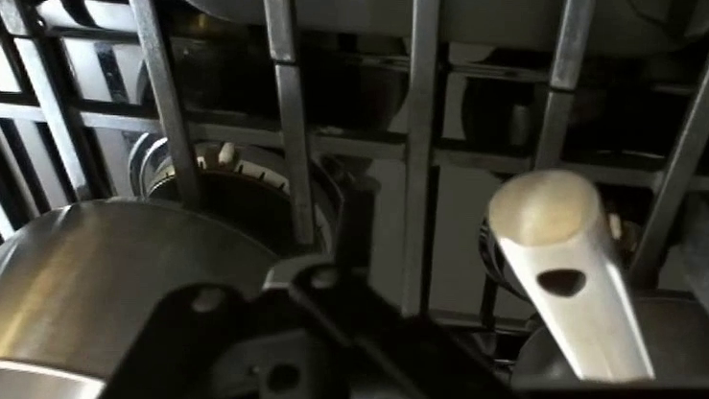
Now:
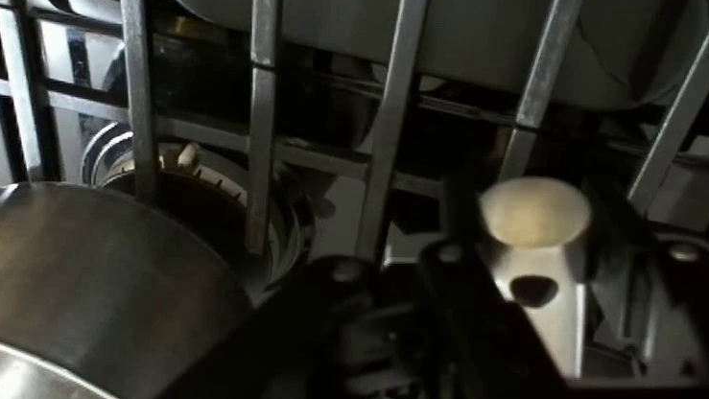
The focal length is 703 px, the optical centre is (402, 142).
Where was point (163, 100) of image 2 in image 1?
[194, 102]
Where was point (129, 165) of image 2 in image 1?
[171, 170]
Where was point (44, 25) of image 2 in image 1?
[69, 43]
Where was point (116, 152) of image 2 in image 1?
[159, 155]
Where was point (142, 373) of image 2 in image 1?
hidden
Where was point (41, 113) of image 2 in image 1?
[79, 133]
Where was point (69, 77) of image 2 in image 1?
[103, 90]
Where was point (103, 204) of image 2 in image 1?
[151, 216]
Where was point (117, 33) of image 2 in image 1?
[138, 44]
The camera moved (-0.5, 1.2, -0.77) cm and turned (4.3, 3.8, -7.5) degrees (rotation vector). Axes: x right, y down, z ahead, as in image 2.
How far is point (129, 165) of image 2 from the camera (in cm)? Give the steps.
Match in image 1: (171, 170)
Lens distortion: small
With the camera's turn undone = (171, 170) rotated by (-4.3, -3.8, 7.5) degrees = (112, 190)
Disparity in y = 190 − 165 = 25 px
Pixels from centre = 190 − 142 = 48 px
Depth = (focal length × move down − pixels from centre × move ahead) / disparity = (703 × 1.2 − 48 × (-0.77)) / 25 = (843.6 − (-36.96)) / 25 = 880.56 / 25 = 35.2 cm
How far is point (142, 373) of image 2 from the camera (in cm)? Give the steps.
Match in image 1: hidden, so can't triangulate
Estimated depth ≈ 25.0 cm
